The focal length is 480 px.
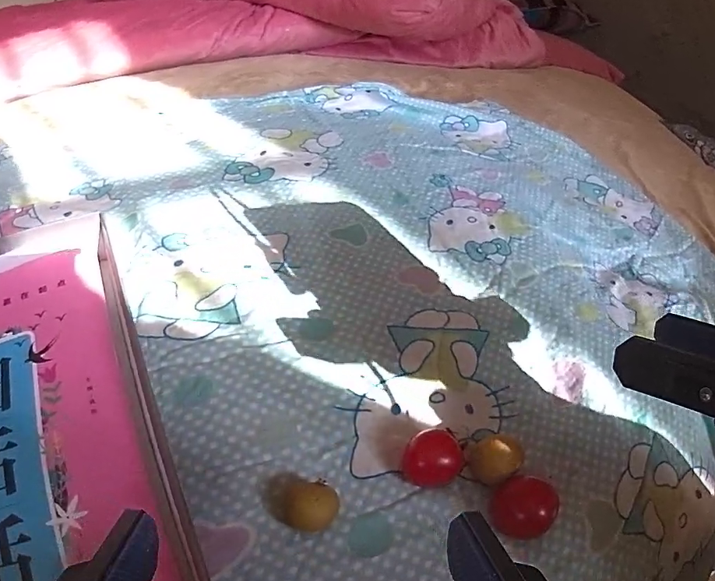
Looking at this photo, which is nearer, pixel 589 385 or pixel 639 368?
pixel 639 368

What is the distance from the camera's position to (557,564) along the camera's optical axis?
18.4 cm

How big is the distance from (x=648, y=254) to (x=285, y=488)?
423 millimetres

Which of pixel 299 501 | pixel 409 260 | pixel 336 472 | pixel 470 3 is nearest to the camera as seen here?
pixel 299 501

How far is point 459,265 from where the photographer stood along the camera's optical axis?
1.121ft

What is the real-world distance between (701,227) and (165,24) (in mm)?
790

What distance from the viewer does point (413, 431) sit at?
9.22 inches

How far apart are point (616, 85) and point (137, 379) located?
1.638m

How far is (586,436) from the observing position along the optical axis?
241 mm

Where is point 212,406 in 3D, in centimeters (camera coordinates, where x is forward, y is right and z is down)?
(22.0, -7.0, 5.5)

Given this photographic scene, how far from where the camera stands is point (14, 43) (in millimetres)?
527

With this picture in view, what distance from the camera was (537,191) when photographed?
46.0 cm

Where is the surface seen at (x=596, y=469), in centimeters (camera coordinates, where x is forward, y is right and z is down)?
(22.5, 13.3, 8.9)

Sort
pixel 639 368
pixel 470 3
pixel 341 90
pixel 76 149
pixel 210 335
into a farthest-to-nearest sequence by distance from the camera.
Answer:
pixel 470 3 → pixel 341 90 → pixel 76 149 → pixel 210 335 → pixel 639 368

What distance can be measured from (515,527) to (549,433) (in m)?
0.072

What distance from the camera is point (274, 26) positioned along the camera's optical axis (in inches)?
26.92

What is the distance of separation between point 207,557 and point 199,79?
575mm

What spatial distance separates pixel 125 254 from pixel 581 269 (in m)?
0.351

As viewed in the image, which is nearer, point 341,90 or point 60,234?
point 60,234

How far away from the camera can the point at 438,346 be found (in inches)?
11.00

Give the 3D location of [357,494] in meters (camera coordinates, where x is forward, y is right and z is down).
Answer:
(0.203, 0.001, 0.091)

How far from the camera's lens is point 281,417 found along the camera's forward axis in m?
0.223

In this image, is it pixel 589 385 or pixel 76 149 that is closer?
pixel 589 385
